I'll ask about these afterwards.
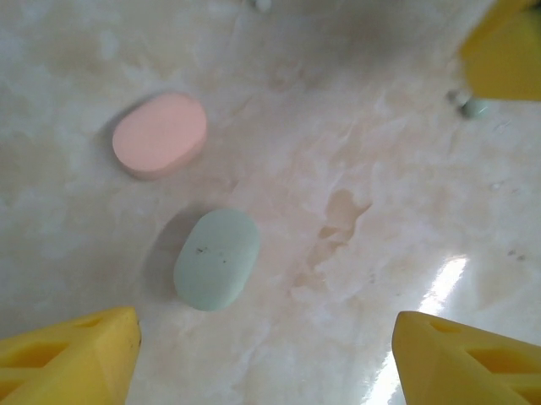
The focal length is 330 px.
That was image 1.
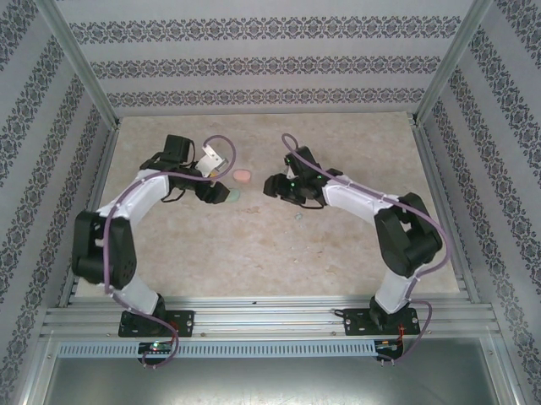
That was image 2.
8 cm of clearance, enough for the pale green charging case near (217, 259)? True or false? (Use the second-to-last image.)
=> true
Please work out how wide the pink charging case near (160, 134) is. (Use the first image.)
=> 5.9 cm
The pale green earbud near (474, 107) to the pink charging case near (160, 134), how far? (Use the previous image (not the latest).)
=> 23.4 cm
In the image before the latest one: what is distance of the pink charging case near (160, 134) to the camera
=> 19.7 cm
